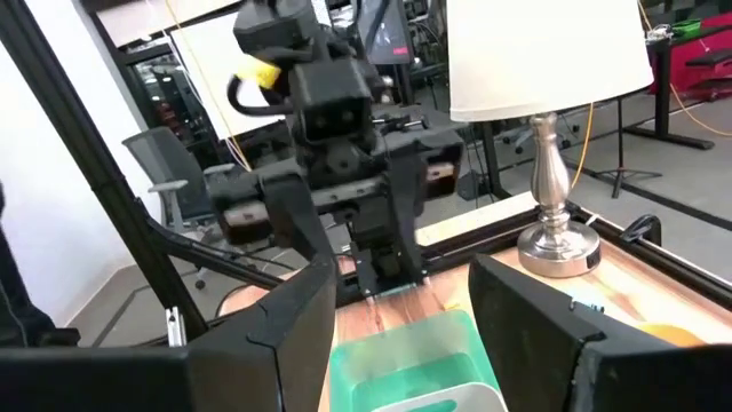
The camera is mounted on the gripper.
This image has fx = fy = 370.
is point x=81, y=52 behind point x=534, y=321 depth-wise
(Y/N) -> Y
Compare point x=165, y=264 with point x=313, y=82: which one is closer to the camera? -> point x=313, y=82
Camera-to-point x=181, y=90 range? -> ~3.28 m
